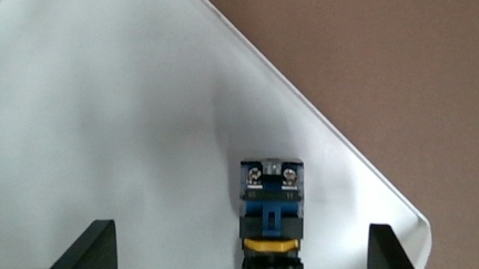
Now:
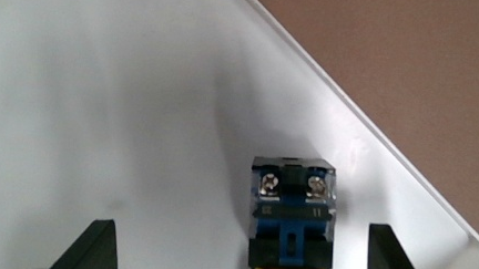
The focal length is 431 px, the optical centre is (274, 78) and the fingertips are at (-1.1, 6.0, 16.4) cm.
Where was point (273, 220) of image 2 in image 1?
[257, 202]
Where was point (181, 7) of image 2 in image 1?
[185, 43]
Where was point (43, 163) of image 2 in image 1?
[78, 169]
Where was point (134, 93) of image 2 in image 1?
[148, 113]
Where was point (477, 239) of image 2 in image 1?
[423, 220]
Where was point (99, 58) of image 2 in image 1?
[119, 86]
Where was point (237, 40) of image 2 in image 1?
[230, 68]
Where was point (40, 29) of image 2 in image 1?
[75, 65]
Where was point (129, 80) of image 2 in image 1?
[143, 102]
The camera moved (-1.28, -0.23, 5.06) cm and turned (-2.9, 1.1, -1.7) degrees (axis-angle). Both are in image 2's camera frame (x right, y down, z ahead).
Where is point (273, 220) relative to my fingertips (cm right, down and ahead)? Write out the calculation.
Match in image 1: (257, 202)
Lens distortion: small
With the camera's turn undone = (257, 202) rotated by (2.9, -1.1, 1.7) degrees = (246, 178)
Shift in y = 178 - 220 = -42 px
Pixels from centre = 178 - 78 = 100 px
Depth = (focal length · move down - pixels from centre · move ahead) / shift = (431 · (-0.23) - 100 · 5.06) / (-42) = (-99.13 - 506) / (-42) = -605.13 / (-42) = 14.4 cm
Right of the camera = (x - centre x) · depth / focal length = (273 - 274) · 14.4 / 431 = 0.0 cm
Down from the camera = (y - centre y) · depth / focal length = (220 - 78) · 14.4 / 431 = 4.7 cm
Offset = (right, down, depth) - fingertips = (0.0, 4.7, 14.4) - (-1.1, 6.0, 16.4) = (1.1, -1.3, -2.0) cm
Between the fingers? maybe
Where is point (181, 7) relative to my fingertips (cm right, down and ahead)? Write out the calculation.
Match in image 1: (185, 43)
Lens distortion: small
With the camera's turn undone = (185, 43) rotated by (2.9, -1.1, 1.7) degrees = (177, 18)
Shift in y = 18 - 7 = 11 px
Pixels from centre = 18 - 78 = -60 px
Depth = (focal length · move down - pixels from centre · move ahead) / shift = (431 · (-0.23) - (-60) · 5.06) / 11 = (-99.13 - (-303.6)) / 11 = 204.47 / 11 = 18.6 cm
Right of the camera = (x - centre x) · depth / focal length = (181 - 274) · 18.6 / 431 = -4.0 cm
Down from the camera = (y - centre y) · depth / focal length = (7 - 78) · 18.6 / 431 = -3.1 cm
Offset = (right, down, depth) - fingertips = (-4.0, -3.1, 18.6) - (-1.1, 6.0, 16.4) = (-2.9, -9.1, 2.2) cm
Between the fingers? no
